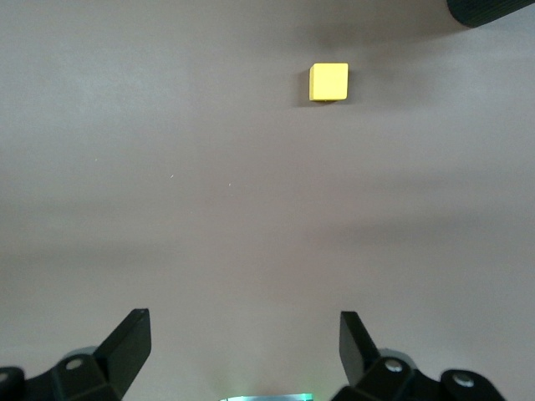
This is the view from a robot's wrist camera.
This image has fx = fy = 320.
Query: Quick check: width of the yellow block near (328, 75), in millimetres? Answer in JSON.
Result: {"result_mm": 55}
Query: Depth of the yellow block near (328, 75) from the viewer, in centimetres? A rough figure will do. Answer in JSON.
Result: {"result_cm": 47}
